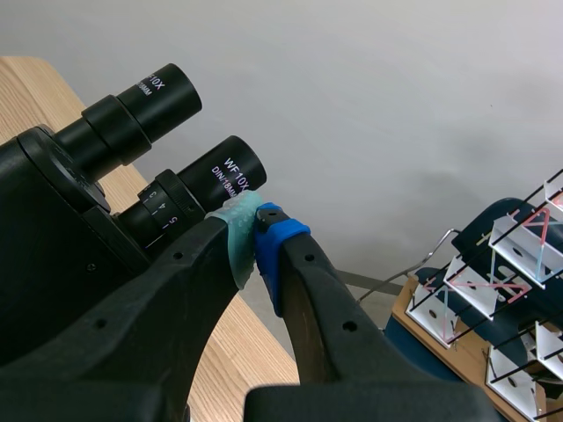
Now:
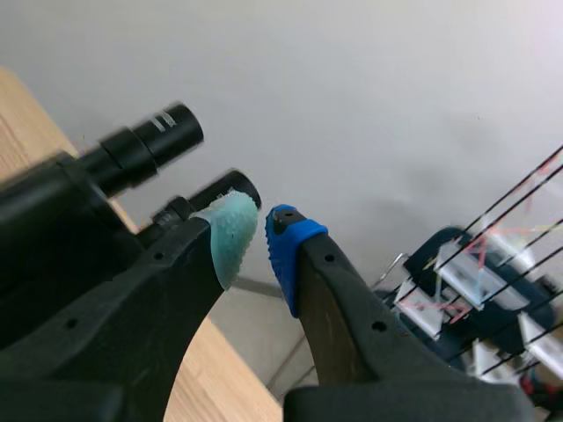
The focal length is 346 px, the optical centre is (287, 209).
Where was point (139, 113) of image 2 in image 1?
hidden
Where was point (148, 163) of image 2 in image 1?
[137, 137]
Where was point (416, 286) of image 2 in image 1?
[466, 264]
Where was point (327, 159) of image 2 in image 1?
[367, 132]
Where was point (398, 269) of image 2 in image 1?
[447, 246]
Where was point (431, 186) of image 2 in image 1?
[483, 156]
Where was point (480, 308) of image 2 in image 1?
[541, 287]
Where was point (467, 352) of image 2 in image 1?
[526, 335]
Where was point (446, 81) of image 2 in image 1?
[500, 34]
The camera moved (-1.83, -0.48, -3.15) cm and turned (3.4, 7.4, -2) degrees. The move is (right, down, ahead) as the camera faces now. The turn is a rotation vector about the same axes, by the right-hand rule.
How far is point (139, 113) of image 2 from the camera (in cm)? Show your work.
Same point in image 1: hidden, so can't triangulate
Estimated depth: about 101.8 cm
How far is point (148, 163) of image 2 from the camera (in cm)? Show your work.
Same point in image 1: (137, 137)
Lens distortion: small
Corrected for the turn = (137, 137) rotated by (-3.4, -7.4, 2) degrees = (85, 148)
Shift in x = 85 - 148 = -63 px
Pixels from centre = 85 - 287 = -202 px
Depth = (focal length * move right - pixels from centre * move ahead) / shift = (346 * (-1.83) - (-202) * (-3.15)) / (-63) = (-633.18 - 636.3) / (-63) = -1269.48 / (-63) = 20.2 cm
